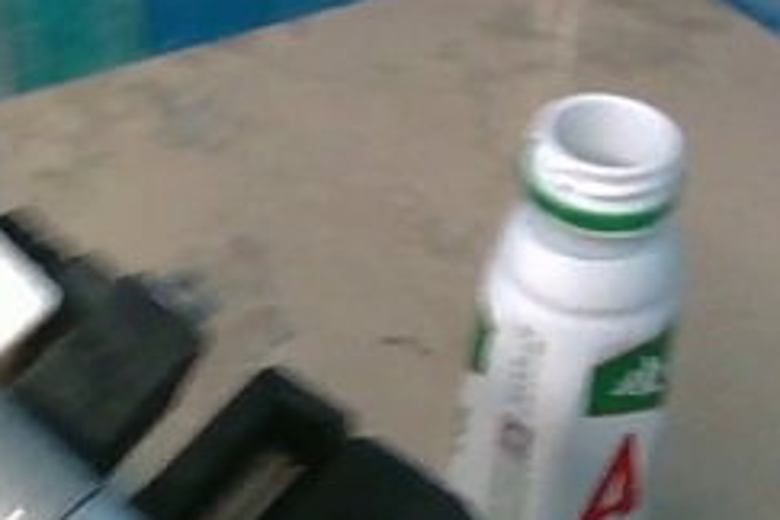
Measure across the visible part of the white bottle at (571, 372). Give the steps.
Real size ≈ 5.5 cm
Opposite edges: (471, 355), (670, 390)
Apparent size = √((670 − 471)² + (390 − 355)²) = 202 px
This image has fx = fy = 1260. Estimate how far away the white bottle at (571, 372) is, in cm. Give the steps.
Depth = focal length × real size ÷ apparent size = 1260 × 5.5 ÷ 202 = 34.3 cm
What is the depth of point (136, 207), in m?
0.589
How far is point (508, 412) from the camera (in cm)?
34.9
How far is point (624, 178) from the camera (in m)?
0.300
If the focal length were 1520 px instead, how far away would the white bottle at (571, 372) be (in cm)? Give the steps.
Depth = focal length × real size ÷ apparent size = 1520 × 5.5 ÷ 202 = 41.4 cm
